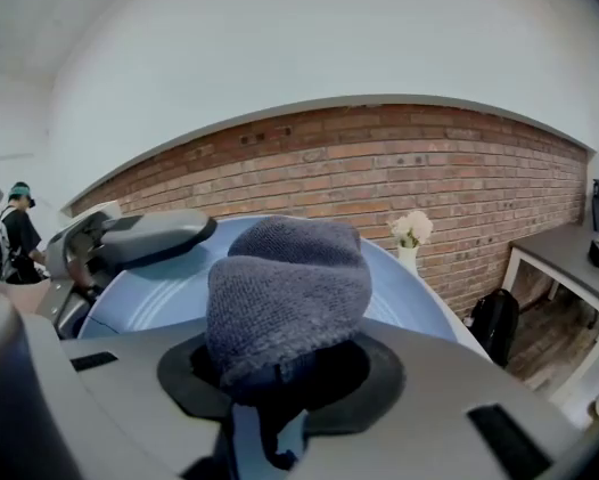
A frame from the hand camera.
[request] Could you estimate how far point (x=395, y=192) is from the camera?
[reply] Around 68.6 centimetres
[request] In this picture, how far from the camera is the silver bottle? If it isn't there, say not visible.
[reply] not visible
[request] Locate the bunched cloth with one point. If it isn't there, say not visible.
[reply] (x=285, y=294)
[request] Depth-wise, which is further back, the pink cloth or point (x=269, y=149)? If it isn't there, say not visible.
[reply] not visible
